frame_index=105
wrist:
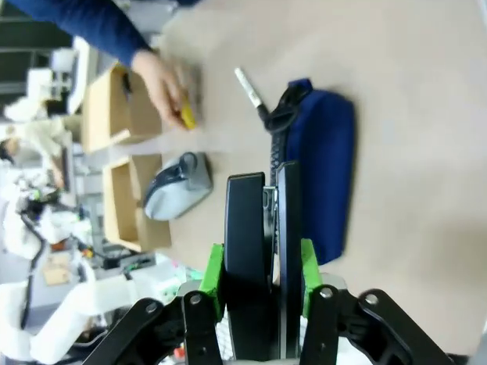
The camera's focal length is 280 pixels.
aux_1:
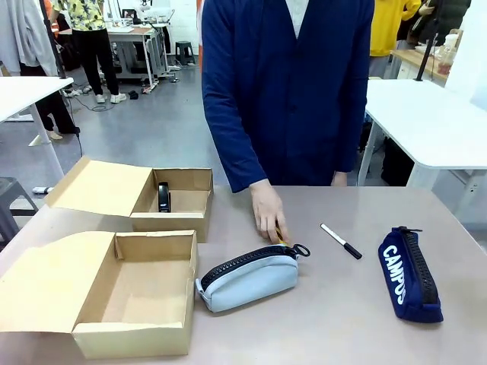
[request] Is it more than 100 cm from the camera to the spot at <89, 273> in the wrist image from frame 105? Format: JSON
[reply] {"result": true}
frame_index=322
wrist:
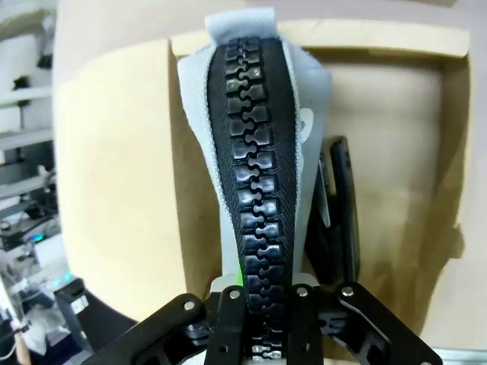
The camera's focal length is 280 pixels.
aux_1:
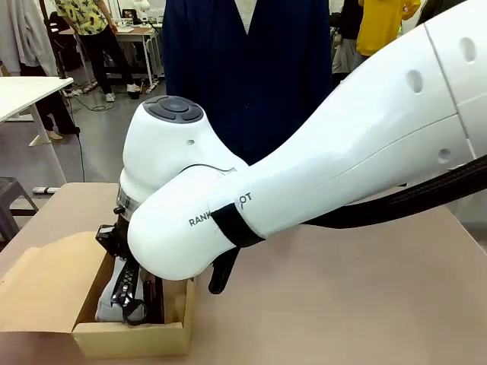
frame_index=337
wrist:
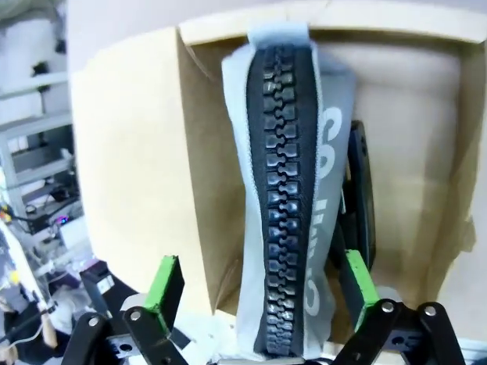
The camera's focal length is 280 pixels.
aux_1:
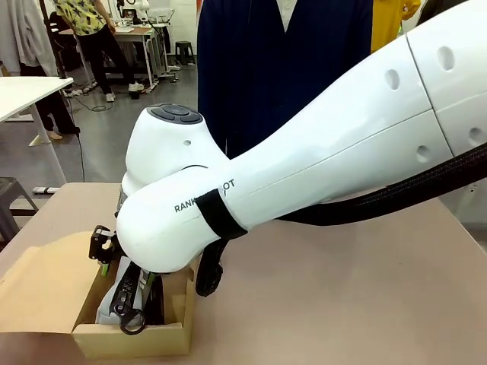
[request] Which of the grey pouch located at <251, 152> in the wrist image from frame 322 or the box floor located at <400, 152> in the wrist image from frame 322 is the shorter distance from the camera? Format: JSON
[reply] {"result": "grey pouch"}
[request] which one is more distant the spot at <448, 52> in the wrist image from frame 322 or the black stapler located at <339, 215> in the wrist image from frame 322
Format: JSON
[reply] {"result": "black stapler located at <339, 215> in the wrist image from frame 322"}
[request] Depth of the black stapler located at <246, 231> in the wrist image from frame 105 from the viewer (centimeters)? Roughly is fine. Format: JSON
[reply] {"result_cm": 13}
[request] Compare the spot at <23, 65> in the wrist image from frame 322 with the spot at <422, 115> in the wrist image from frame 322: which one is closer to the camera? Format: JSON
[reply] {"result": "spot at <422, 115> in the wrist image from frame 322"}
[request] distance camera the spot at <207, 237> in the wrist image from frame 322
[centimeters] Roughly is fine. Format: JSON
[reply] {"result_cm": 24}
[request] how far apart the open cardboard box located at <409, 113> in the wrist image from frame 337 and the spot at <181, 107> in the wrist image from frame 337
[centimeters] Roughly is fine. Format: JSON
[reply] {"result_cm": 17}
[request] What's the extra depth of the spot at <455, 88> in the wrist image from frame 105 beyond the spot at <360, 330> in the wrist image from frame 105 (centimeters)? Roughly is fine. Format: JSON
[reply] {"result_cm": 13}
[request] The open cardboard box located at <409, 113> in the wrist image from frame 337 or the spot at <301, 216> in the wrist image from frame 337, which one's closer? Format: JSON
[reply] {"result": "spot at <301, 216> in the wrist image from frame 337"}
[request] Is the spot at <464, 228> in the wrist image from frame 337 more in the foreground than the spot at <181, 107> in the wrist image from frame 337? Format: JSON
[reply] {"result": true}
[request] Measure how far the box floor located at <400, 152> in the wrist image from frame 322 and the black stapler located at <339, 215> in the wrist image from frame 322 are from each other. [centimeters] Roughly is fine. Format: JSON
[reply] {"result_cm": 7}
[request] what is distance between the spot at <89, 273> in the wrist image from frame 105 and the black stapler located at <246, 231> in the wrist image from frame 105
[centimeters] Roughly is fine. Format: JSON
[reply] {"result_cm": 272}
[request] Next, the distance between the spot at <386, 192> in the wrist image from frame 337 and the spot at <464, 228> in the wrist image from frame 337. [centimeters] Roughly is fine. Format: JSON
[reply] {"result_cm": 9}
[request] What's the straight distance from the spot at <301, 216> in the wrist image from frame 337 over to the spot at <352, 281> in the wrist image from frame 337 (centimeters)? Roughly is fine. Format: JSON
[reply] {"result_cm": 4}
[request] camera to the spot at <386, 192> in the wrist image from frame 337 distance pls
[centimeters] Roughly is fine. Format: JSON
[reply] {"result_cm": 22}
